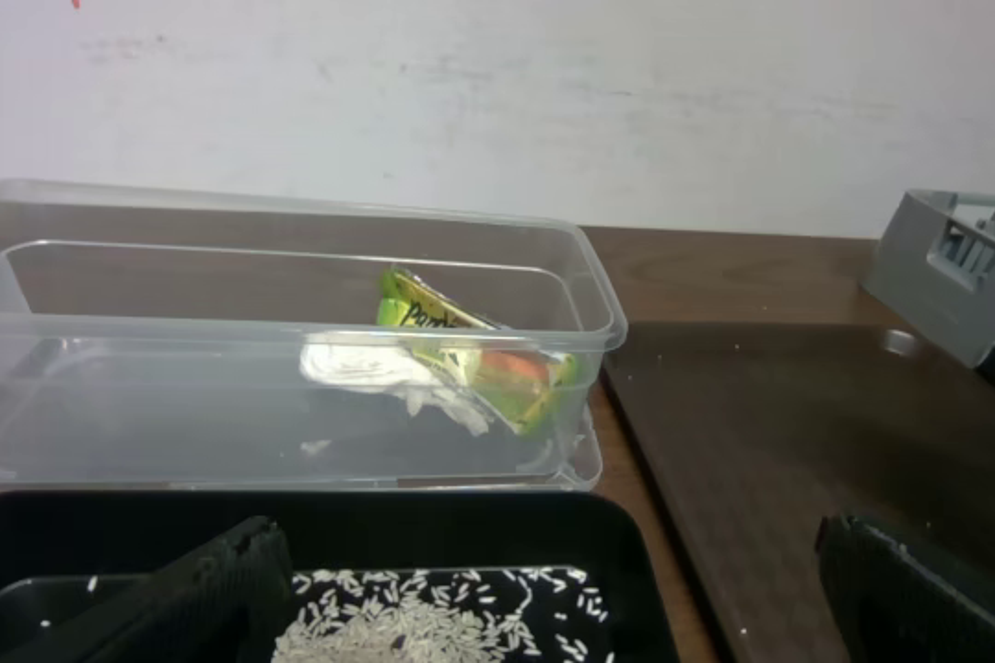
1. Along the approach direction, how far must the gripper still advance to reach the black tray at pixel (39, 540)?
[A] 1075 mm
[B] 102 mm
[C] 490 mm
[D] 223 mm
[B] 102 mm
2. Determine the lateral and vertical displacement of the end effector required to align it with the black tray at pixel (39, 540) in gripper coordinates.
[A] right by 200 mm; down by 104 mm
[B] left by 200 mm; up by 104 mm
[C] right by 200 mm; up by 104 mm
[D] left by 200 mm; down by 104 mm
[D] left by 200 mm; down by 104 mm
